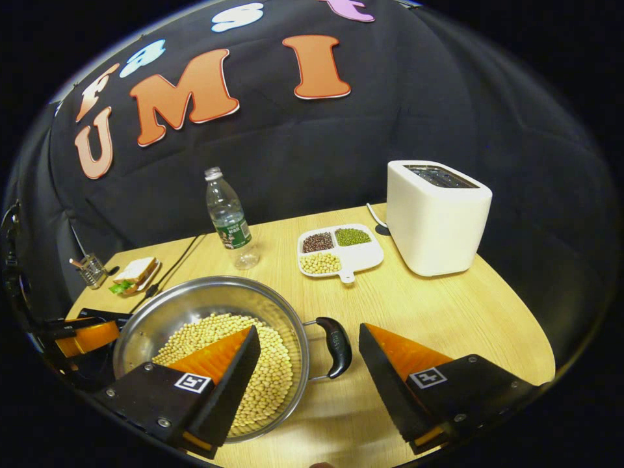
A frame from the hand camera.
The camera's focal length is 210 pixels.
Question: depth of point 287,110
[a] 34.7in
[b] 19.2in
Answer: b

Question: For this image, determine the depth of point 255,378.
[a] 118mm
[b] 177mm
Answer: b

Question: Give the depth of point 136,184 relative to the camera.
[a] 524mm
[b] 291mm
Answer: a

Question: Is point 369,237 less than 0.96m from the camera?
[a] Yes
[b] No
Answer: a

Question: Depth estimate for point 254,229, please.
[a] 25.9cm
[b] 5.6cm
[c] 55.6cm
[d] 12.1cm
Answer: c

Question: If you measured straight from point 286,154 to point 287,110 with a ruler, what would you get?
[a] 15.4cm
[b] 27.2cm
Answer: a

